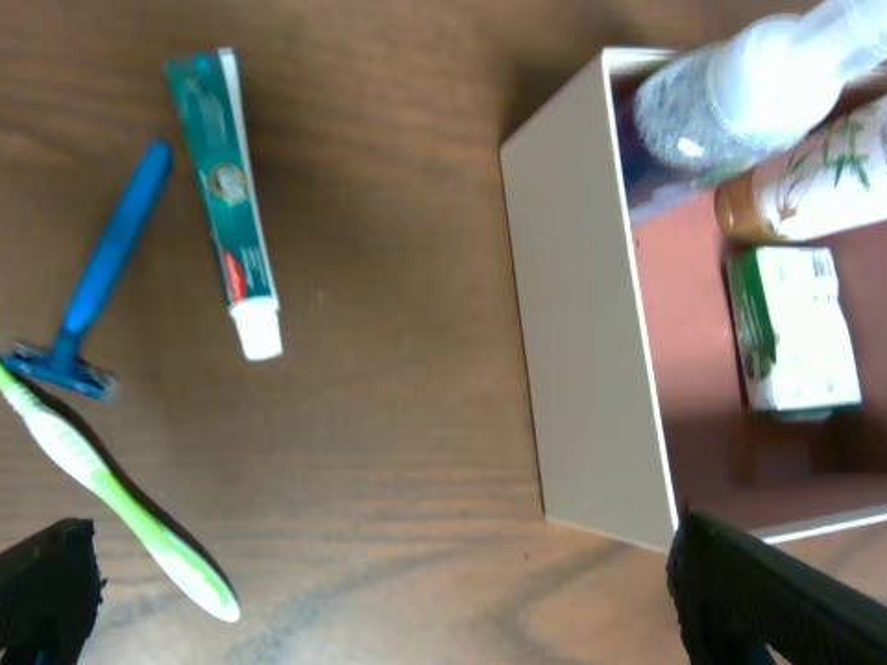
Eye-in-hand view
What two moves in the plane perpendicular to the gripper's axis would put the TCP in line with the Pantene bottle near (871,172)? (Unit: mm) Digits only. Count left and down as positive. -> [-221, -20]
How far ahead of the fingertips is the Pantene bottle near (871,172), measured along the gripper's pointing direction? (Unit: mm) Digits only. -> 197
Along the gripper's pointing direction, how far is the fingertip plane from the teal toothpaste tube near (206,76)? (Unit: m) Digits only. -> 0.228
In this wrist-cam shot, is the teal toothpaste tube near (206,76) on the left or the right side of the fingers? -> left
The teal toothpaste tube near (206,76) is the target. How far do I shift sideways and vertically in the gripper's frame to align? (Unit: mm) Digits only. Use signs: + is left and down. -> [76, -57]
